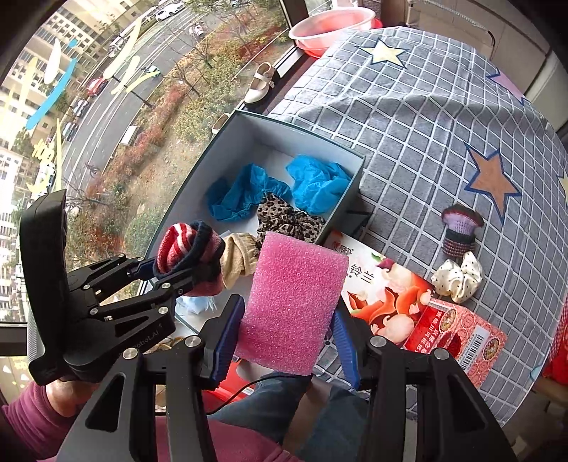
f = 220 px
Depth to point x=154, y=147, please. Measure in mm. Depth: 1447 mm.
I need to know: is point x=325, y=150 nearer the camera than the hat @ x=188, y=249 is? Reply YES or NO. NO.
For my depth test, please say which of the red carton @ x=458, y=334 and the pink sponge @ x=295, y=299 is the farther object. Farther: the red carton
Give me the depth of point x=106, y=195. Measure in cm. Maybe 164.4 cm.
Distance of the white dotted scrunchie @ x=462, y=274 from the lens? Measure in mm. It's about 212 mm away.
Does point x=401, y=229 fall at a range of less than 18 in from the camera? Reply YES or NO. YES.
